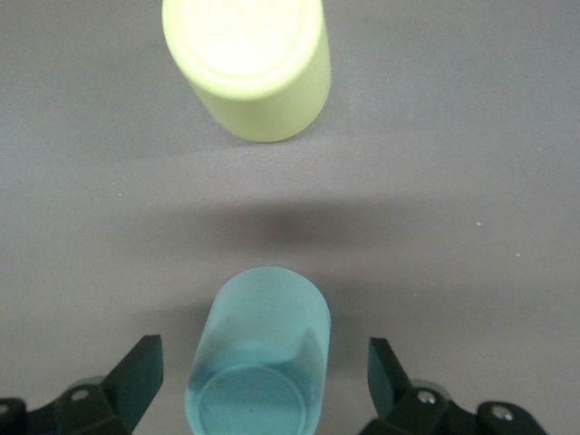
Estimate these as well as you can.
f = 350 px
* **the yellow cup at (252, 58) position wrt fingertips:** Left by 3 mm, up by 119 mm and back by 31 mm
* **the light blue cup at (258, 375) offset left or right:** Left by 2 mm
